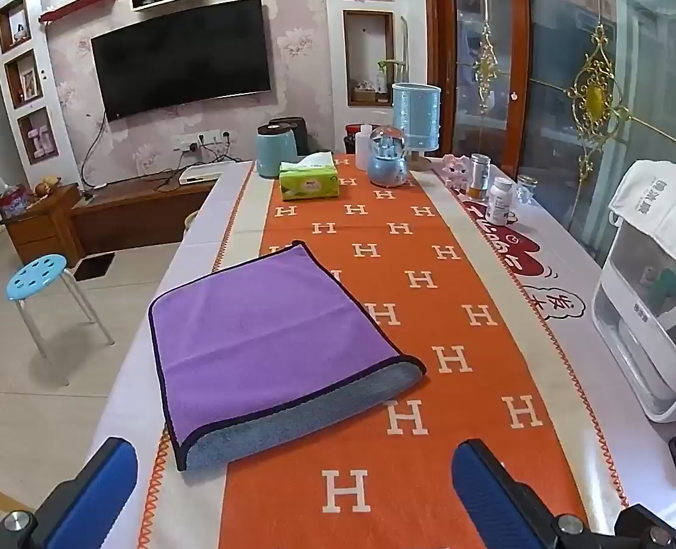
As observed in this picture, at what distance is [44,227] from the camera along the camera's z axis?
6.331 ft

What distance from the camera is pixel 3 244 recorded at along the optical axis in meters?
2.56

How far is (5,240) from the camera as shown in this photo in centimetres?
262.7

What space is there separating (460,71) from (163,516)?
186.6 centimetres

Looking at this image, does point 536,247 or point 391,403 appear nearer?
point 391,403

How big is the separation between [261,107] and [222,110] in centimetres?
25.0

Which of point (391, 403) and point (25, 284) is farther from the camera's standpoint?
point (25, 284)

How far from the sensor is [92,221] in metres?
2.12

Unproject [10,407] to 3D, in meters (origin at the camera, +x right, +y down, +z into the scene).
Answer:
(-1.502, 0.556, 1.163)

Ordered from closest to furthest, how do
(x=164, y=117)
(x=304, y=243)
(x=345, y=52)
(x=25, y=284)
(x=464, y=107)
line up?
(x=304, y=243), (x=25, y=284), (x=464, y=107), (x=345, y=52), (x=164, y=117)

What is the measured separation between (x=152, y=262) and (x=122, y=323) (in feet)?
1.84

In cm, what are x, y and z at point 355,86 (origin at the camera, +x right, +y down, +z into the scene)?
(13.9, -120.1, 218.5)

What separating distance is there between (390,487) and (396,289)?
12.84 inches

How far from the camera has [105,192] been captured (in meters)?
2.21

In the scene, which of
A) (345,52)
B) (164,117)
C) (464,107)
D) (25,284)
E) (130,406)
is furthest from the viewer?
(164,117)

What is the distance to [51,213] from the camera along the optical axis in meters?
1.89

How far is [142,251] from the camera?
222.8 centimetres

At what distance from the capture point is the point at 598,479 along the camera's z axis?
307 millimetres

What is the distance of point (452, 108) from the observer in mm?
1667

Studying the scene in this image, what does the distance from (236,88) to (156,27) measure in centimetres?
69.1

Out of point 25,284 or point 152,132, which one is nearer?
point 25,284

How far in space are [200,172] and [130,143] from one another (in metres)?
0.64

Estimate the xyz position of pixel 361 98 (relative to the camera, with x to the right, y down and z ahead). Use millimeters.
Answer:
(175, -1132, 2223)
